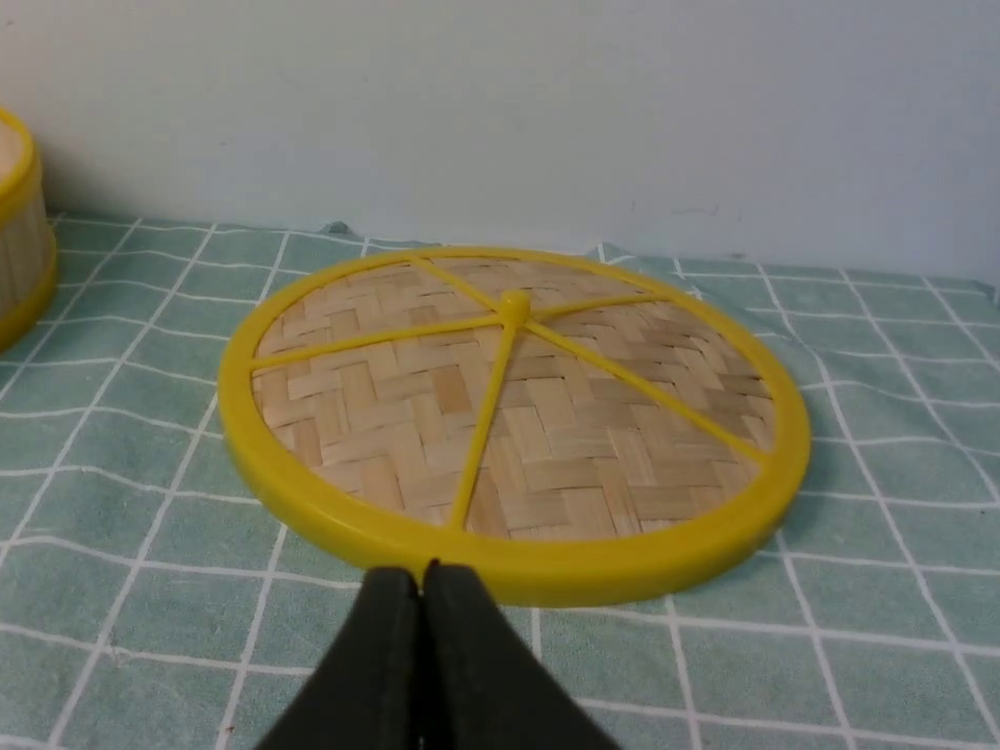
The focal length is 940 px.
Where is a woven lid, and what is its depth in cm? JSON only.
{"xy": [594, 441], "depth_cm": 36.9}
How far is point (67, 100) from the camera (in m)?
0.560
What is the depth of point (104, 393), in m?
0.426
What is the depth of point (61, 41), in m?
0.541
